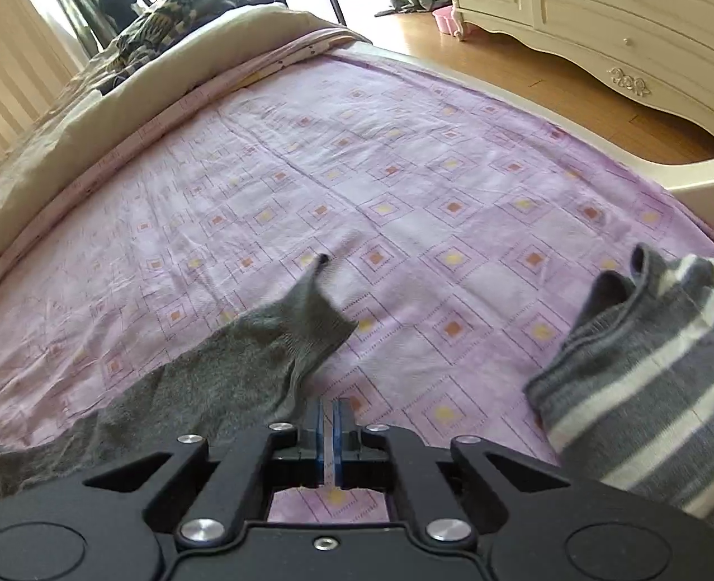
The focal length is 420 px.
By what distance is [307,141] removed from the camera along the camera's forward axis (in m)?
0.461

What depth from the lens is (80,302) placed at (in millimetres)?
414

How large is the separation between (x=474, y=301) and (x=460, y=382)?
0.195ft

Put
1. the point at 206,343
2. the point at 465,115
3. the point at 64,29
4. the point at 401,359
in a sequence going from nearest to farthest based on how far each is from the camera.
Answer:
1. the point at 401,359
2. the point at 206,343
3. the point at 465,115
4. the point at 64,29

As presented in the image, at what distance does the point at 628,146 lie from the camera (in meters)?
1.064

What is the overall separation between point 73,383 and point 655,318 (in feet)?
1.603

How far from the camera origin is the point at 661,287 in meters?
0.208

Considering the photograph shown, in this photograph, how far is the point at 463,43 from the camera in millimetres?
1677

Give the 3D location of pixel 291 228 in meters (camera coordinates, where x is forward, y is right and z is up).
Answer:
(0.374, -0.059, 0.057)

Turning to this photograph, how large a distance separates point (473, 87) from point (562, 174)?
0.632 feet

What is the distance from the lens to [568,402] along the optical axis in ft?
0.628

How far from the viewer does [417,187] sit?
36.3 centimetres

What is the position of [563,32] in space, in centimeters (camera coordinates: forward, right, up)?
(118.0, 77.1, 95.1)

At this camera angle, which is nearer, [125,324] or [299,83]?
[125,324]

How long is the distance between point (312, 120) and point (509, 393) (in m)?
0.401

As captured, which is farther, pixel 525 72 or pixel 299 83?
pixel 525 72

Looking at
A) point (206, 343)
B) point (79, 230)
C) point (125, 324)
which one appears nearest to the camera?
point (206, 343)

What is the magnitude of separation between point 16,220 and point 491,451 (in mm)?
800

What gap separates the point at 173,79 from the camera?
1.978 feet

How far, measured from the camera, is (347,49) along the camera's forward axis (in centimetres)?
62.9

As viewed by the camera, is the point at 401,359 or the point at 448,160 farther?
the point at 448,160

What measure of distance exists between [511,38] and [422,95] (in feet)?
5.403

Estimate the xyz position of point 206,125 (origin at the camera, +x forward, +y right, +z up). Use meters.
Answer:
(0.569, -0.224, 0.254)
